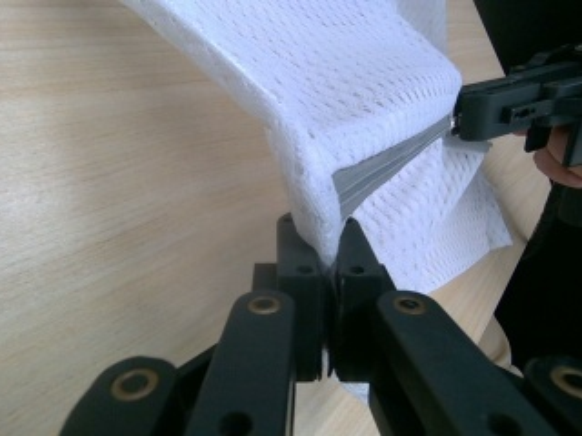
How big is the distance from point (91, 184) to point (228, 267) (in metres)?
0.054

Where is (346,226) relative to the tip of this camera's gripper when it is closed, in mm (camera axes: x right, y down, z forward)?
(9, -5, -8)

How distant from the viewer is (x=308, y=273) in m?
0.081

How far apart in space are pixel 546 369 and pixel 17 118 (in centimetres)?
13.1

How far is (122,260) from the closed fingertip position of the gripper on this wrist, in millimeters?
56

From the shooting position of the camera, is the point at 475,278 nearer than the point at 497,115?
No

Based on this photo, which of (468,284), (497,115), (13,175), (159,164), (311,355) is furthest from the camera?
(468,284)

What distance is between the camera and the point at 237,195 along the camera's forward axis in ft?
0.505

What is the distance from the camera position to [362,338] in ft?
0.261

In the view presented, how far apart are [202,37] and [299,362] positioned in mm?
77

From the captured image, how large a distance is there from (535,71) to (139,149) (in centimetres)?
21.8

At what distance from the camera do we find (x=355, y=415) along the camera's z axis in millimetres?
170

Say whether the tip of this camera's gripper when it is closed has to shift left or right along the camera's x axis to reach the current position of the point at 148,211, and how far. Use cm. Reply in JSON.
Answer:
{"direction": "left", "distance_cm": 5.2}

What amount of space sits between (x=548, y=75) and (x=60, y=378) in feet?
0.856

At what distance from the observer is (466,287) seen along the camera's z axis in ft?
0.915

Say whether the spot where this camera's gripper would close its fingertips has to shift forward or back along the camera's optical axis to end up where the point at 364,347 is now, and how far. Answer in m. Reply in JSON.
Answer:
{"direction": "back", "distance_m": 0.034}

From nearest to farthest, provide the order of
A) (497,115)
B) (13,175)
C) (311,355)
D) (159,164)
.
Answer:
1. (311,355)
2. (13,175)
3. (159,164)
4. (497,115)

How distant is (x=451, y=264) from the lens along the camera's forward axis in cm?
26.4

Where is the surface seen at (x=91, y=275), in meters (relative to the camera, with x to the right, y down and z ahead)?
(-0.056, 0.016, 0.109)

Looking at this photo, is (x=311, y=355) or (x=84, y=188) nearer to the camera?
(x=311, y=355)

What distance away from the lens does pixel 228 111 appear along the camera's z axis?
161mm

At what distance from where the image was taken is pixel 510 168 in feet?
1.347

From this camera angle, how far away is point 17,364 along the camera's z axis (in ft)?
0.303

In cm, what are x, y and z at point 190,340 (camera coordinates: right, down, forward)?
(-3.2, 3.9, 12.5)

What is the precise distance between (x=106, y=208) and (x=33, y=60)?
0.156ft

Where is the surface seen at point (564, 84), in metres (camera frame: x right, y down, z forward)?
(0.134, -0.066, 0.198)

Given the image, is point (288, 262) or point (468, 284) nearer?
point (288, 262)
